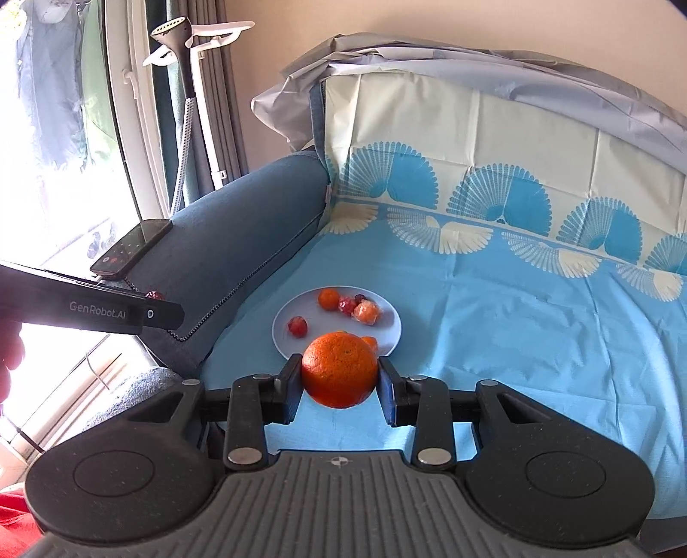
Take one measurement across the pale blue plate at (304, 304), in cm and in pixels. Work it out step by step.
Real size ≈ 20.0 cm
Opposite edges: (273, 322), (400, 320)
Size in the image = √((400 - 273)² + (322 - 320)²) = 127 px
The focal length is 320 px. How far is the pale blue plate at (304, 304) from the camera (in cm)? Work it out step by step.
Distance from the camera = focal length · real size / size in the image = 320 · 20.0 / 127 = 50.4 cm
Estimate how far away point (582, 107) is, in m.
0.506
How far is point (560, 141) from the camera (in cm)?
58.0
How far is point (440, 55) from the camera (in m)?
0.617
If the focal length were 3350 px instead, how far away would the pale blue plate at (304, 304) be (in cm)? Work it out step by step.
Distance from the camera = focal length · real size / size in the image = 3350 · 20.0 / 127 = 527.6 cm
